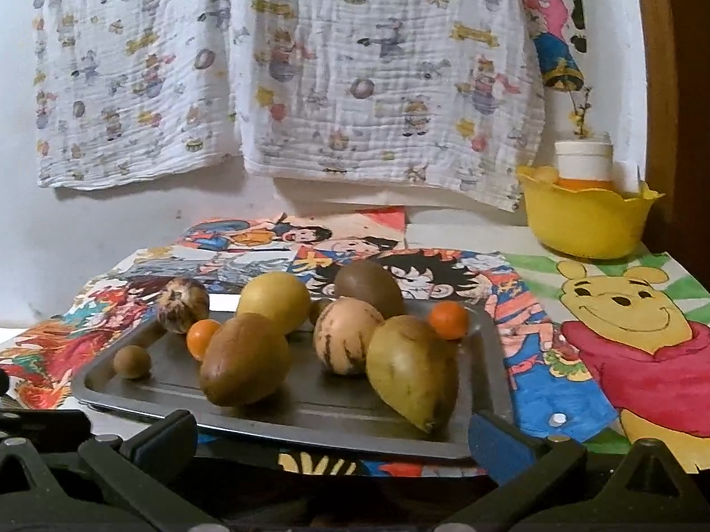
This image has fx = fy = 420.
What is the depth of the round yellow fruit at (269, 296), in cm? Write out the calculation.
True span ≈ 5.8 cm
Edges: (245, 285), (308, 314)
Span in the image = √((308 - 245)² + (314 - 285)²) = 69 px
Distance from the camera = focal length · true span / span in the image = 420 · 5.8 / 69 = 35.3 cm
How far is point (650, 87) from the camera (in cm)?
41.7
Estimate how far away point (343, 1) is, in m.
0.508
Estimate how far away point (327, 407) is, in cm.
26.5
